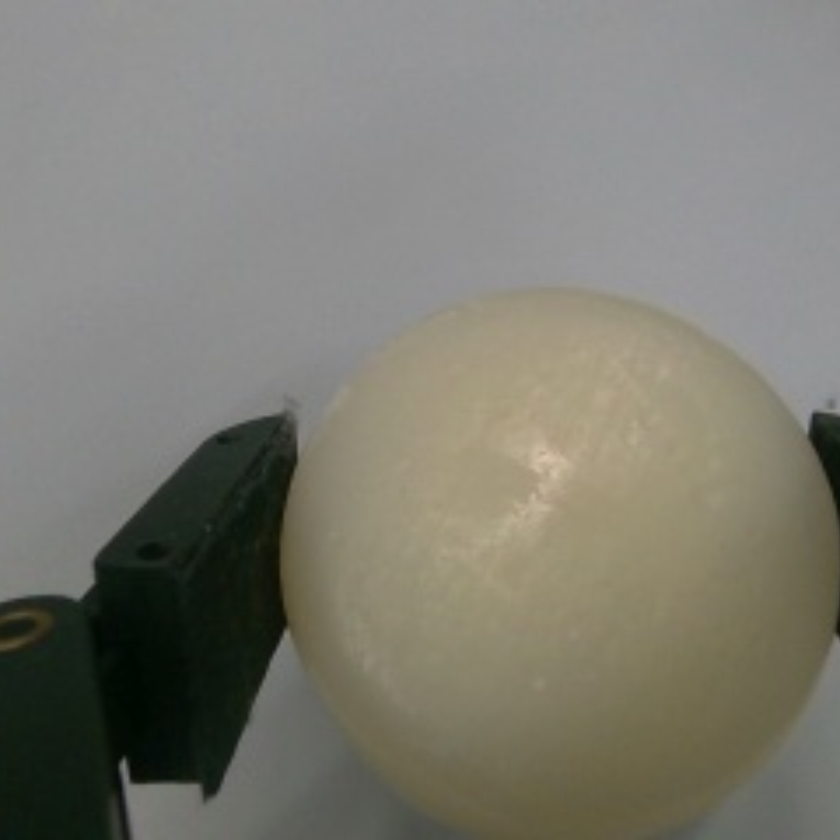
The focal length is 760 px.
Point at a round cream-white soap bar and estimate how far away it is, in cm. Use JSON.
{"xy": [565, 533], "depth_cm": 7.5}
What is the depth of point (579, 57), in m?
0.195
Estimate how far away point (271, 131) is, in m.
0.183
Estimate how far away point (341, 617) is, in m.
0.076
